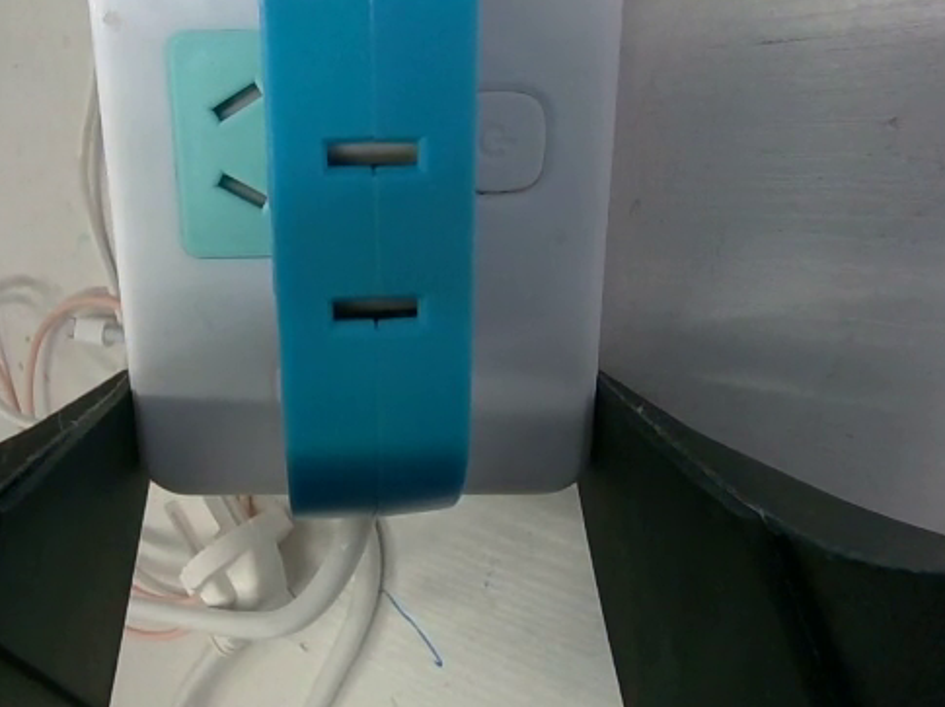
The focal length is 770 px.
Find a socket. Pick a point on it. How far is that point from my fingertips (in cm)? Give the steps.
Where the fingertips would meet: at (366, 391), depth ≈ 14.9 cm
Socket: at (213, 63), depth ≈ 10.4 cm
Forward = object depth - fingertip depth = 10.4 - 14.9 = -4.5 cm
Right of the fingertips ≈ -2.1 cm
Down from the fingertips ≈ -5.0 cm
Total distance = sqrt(forward^2 + right^2 + down^2) = sqrt((-4.5)^2 + (-2.1)^2 + (-5.0)^2) = 7.0 cm
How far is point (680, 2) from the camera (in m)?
0.119
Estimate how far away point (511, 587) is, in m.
0.171
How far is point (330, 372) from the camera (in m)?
0.094
